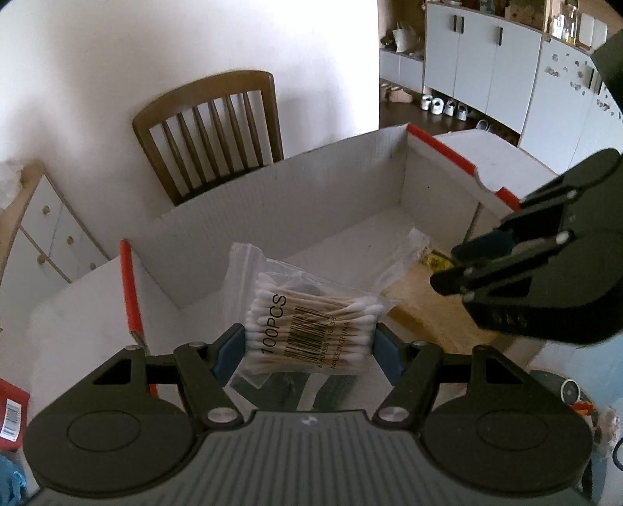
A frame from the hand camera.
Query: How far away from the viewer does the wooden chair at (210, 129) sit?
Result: Approximately 86.5 centimetres.
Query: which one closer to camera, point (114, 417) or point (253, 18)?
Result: Point (114, 417).
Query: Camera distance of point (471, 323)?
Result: Approximately 20.2 centimetres.
